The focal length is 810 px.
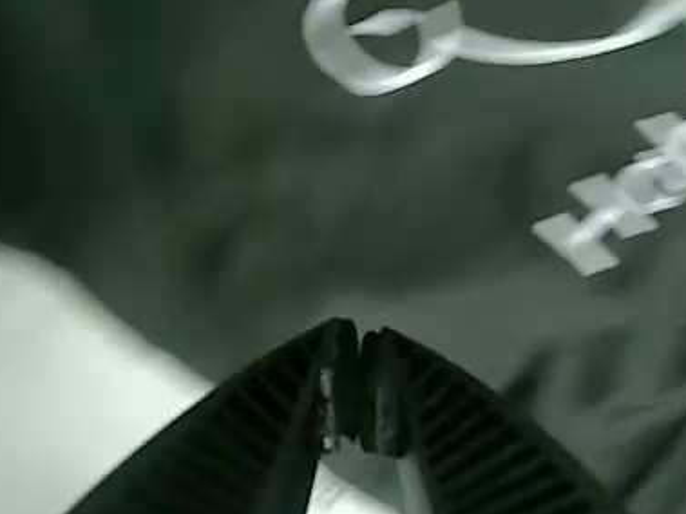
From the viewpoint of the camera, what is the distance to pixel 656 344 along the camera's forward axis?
0.694 ft

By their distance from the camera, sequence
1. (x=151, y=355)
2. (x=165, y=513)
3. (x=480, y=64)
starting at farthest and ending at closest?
1. (x=151, y=355)
2. (x=480, y=64)
3. (x=165, y=513)

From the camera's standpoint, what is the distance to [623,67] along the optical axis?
18.9 cm

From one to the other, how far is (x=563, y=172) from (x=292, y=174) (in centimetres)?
6.7

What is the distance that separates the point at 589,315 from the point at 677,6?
8.0cm

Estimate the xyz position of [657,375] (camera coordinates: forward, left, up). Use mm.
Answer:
(213, -84, -32)

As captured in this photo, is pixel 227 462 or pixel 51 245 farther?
pixel 51 245

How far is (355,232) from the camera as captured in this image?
0.202m

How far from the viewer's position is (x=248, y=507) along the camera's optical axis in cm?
9.4

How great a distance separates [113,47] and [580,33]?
4.26 inches

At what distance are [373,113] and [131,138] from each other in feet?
0.192

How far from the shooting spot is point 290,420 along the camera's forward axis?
111 mm

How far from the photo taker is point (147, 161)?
203 mm

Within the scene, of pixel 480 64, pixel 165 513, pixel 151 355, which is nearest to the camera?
pixel 165 513

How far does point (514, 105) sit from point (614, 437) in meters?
0.096

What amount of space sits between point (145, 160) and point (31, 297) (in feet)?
0.171

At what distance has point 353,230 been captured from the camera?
202mm

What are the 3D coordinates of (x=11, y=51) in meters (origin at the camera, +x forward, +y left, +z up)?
(0.195, 0.076, 0.047)

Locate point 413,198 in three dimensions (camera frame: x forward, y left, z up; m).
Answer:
(0.200, -0.017, 0.015)

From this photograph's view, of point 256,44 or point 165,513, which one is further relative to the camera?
point 256,44

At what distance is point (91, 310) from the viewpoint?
223 mm

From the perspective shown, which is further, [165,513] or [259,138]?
[259,138]

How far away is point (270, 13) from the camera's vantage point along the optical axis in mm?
188
